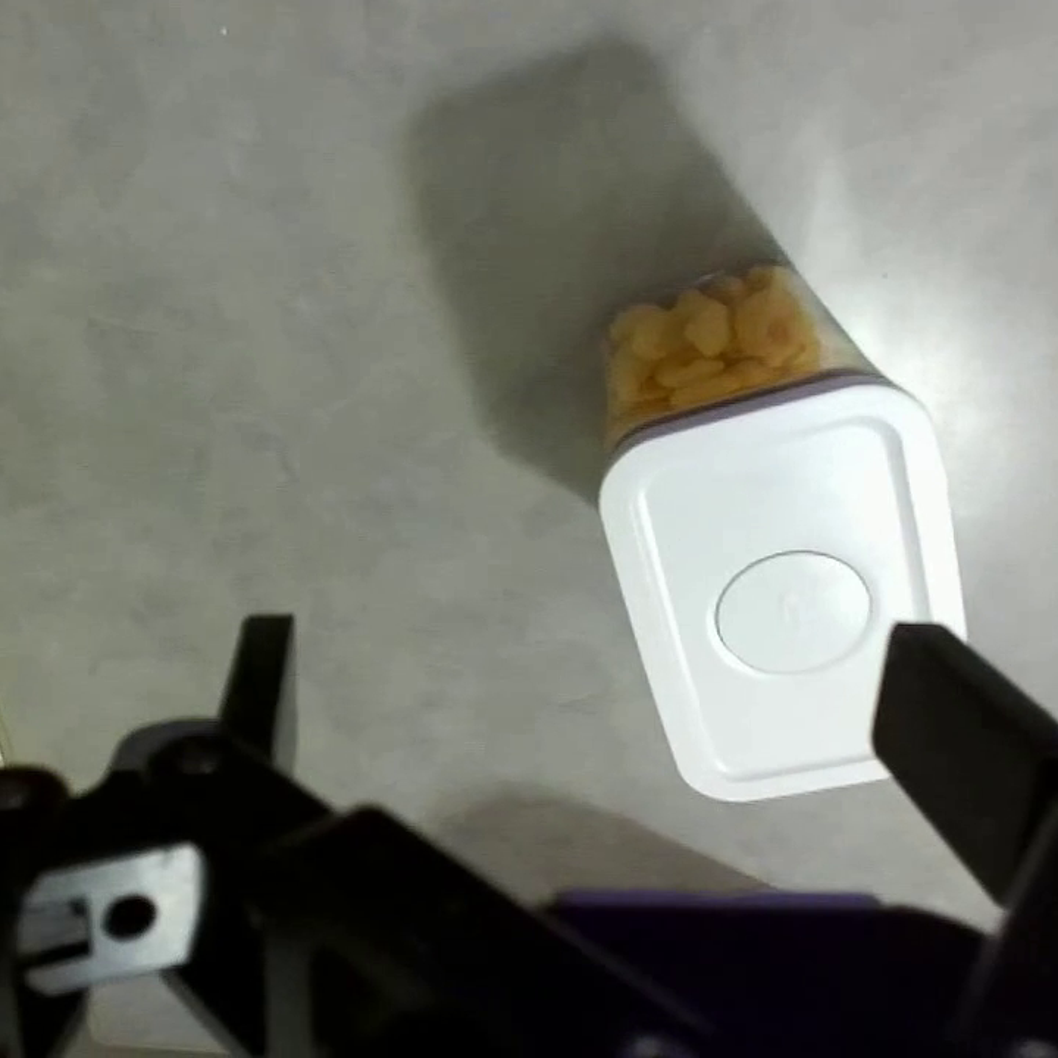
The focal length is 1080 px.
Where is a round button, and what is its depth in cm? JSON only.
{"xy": [795, 600], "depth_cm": 36.9}
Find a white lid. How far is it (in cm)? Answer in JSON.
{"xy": [776, 497], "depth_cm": 35.0}
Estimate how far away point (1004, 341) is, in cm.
48.1
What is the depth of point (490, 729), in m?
0.628
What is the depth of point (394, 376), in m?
0.525
